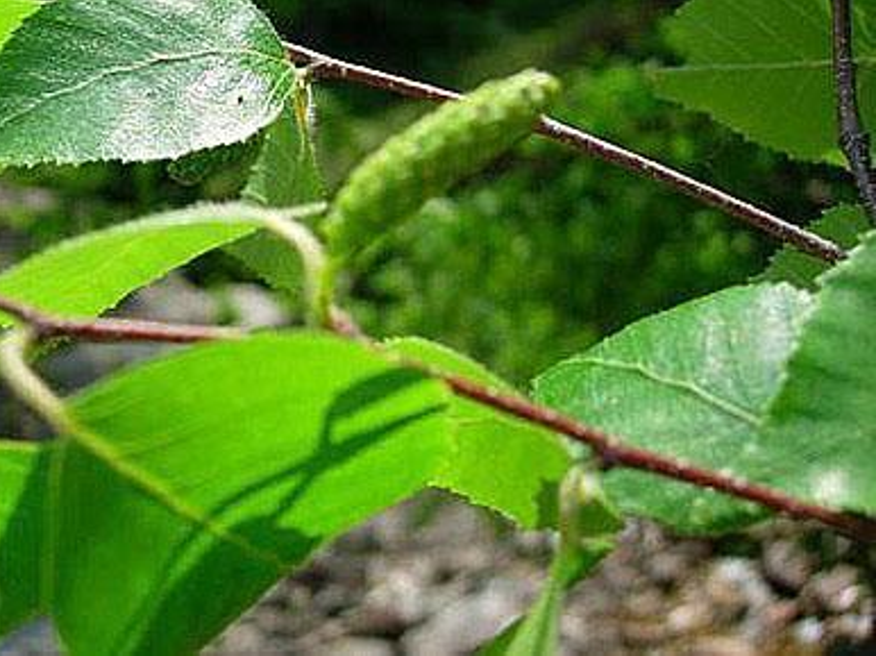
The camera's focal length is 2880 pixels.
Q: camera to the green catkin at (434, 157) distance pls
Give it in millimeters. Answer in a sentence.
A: The camera's distance to the green catkin at (434, 157) comes out to 315 mm.
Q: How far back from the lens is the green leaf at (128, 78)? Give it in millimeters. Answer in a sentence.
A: The camera sees the green leaf at (128, 78) at a depth of 375 mm.
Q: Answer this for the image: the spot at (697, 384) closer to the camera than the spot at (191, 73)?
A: Yep
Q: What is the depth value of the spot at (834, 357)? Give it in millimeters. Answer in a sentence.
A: Looking through the camera, the spot at (834, 357) is about 308 mm away.
